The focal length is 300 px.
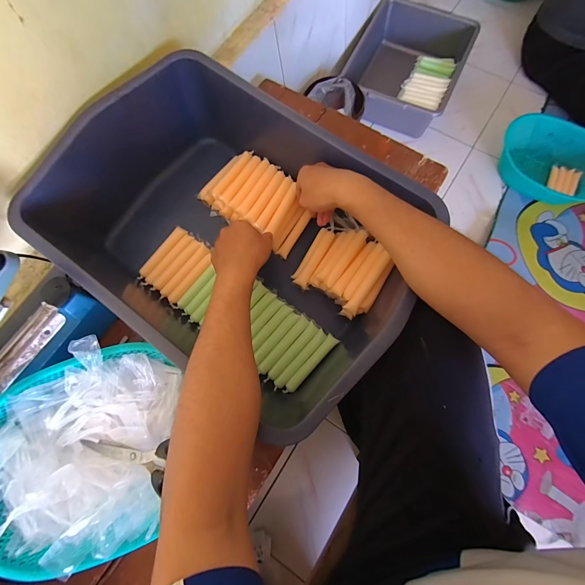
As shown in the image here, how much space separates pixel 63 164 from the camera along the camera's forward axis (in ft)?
1.361

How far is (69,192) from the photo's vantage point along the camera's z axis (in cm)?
43.9

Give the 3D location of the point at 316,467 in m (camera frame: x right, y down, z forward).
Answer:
(0.056, 0.411, 0.708)

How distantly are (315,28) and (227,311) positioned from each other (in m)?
0.805

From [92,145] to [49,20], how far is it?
138 mm

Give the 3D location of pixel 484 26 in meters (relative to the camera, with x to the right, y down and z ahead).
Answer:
(0.686, -0.953, 1.071)

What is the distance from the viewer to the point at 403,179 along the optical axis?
392mm

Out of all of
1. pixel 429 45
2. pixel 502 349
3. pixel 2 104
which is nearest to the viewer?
pixel 502 349

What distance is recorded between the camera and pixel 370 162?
39.8 cm

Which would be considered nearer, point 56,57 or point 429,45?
point 56,57

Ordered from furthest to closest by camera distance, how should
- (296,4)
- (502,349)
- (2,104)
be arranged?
(296,4) > (2,104) > (502,349)

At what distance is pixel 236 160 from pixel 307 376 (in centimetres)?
38.7

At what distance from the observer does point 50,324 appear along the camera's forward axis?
0.416m

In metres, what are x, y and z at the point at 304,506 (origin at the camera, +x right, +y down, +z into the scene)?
(0.028, 0.491, 0.693)

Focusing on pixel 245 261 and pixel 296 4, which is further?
pixel 296 4

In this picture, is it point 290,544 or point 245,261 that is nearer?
point 245,261

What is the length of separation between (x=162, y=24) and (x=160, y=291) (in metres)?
0.425

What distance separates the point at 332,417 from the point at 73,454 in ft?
1.661

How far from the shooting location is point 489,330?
0.300 meters

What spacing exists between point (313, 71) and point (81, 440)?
3.171ft

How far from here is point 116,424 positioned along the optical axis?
401 millimetres

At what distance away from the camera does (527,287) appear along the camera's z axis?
0.918 ft

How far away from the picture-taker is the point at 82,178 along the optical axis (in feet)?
1.472
